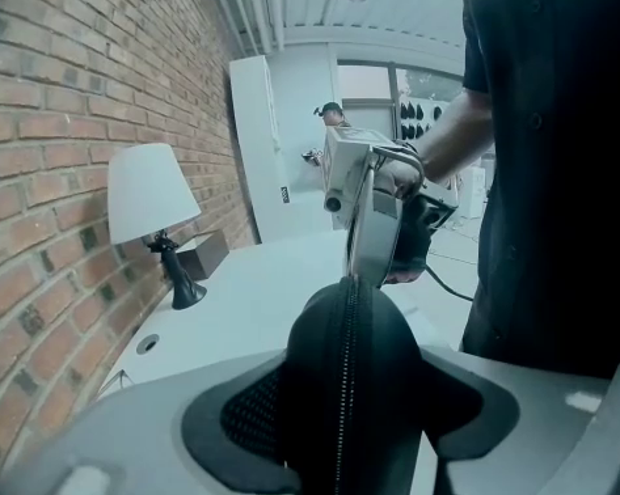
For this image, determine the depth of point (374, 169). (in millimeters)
168
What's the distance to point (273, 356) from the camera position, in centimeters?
10.6
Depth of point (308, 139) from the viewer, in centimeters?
235.7
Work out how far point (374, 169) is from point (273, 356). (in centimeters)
16.8
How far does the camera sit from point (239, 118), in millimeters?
1305
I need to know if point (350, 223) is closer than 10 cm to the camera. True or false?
False
